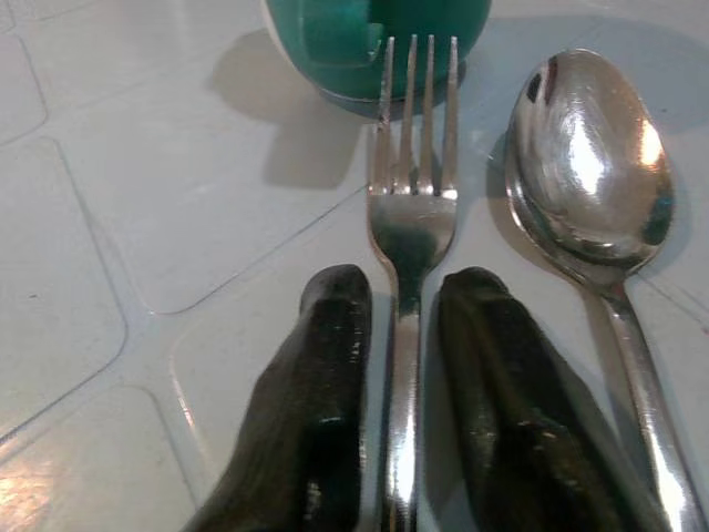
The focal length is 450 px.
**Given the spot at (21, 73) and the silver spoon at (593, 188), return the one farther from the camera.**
the spot at (21, 73)

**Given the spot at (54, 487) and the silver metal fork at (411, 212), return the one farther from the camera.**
the silver metal fork at (411, 212)

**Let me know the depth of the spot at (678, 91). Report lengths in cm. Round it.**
14 centimetres

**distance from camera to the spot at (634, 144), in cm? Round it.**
11 centimetres

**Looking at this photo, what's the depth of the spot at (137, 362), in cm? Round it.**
10 centimetres

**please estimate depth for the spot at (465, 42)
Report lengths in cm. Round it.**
14 centimetres

